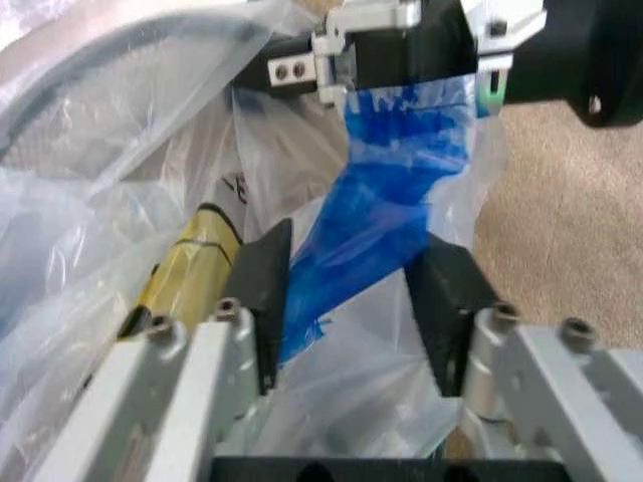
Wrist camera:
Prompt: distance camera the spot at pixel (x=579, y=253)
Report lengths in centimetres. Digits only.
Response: 59.4

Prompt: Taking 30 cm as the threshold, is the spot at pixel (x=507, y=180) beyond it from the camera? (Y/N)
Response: Y

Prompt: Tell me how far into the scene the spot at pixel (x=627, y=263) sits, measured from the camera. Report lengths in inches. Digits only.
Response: 23.6

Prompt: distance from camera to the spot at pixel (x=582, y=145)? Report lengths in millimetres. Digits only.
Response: 688

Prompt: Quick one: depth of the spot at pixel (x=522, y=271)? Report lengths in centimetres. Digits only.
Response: 56.4

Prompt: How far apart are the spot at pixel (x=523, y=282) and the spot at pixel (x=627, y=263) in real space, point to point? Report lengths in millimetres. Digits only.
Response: 225

